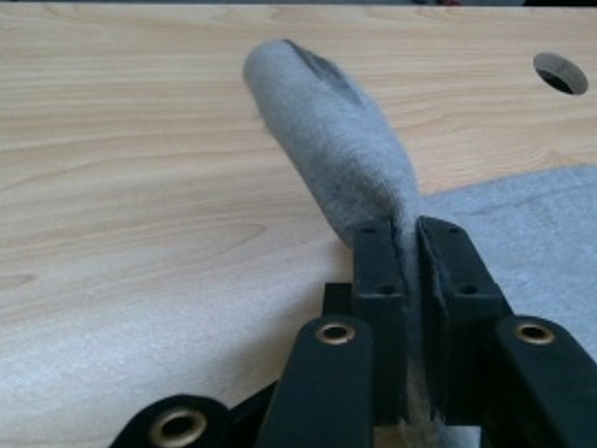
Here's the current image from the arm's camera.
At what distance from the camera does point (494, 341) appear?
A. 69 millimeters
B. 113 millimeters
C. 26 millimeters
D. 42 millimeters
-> A.
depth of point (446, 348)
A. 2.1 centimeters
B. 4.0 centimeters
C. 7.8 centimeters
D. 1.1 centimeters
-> C.
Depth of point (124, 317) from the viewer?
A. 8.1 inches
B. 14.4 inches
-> A.
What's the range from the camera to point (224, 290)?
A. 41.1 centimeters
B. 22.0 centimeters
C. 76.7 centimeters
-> B.
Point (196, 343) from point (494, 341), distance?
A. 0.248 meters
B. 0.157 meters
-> B.
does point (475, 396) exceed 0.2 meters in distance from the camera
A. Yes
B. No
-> B.
